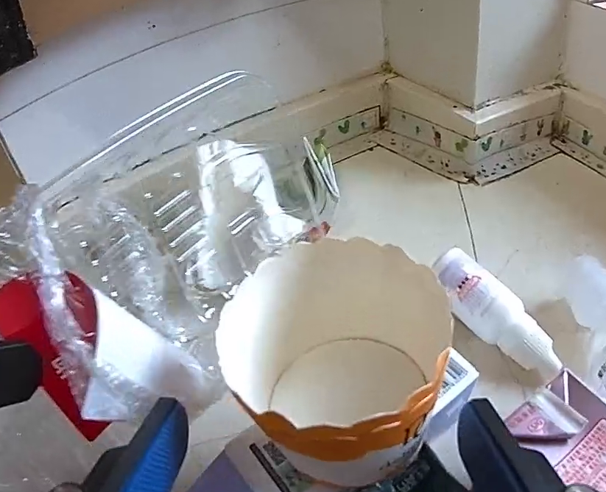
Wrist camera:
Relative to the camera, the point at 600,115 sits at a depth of 10.5 in.
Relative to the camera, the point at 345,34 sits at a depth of 11.4 in.
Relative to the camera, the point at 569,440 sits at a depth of 4.0 in.
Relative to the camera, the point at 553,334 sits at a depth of 7.3 in.
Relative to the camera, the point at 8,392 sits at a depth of 3.8 in.
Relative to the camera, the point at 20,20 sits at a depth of 5.6 in.
